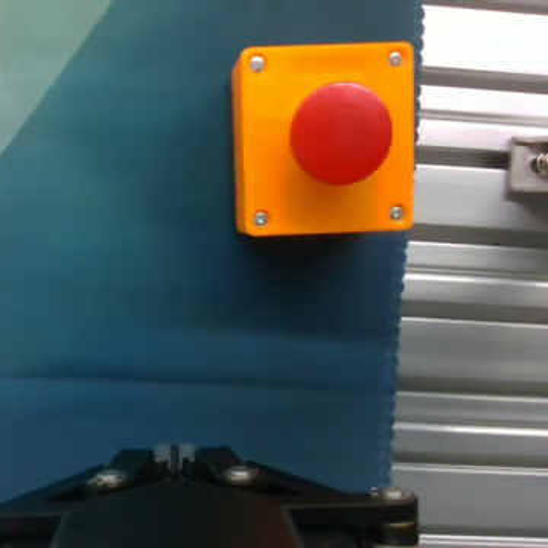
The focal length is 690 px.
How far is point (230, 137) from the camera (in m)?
0.350
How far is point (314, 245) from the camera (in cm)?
35.7
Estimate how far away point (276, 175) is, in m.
0.289
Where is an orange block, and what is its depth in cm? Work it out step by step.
Location: (323, 96)
Endpoints: (321, 46), (328, 232)
Size in pixels = sqrt((328 - 321)**2 + (232 - 46)**2) = 186 px
Actual size ~ 7.7 cm
Distance from the camera = focal length * actual size / size in pixels = 690 * 7.7 / 186 = 28.6 cm
